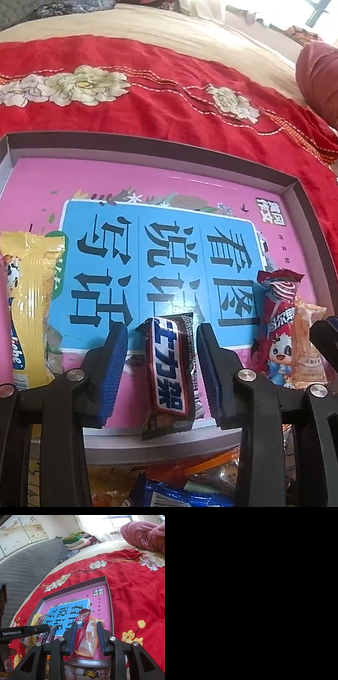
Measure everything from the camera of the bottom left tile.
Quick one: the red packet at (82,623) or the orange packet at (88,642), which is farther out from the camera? the red packet
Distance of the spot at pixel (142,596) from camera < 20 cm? yes
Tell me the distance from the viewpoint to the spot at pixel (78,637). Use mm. 121 mm
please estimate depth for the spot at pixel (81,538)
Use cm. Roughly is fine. 144 cm
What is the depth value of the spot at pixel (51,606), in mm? 293 mm
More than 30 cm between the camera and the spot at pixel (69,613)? no
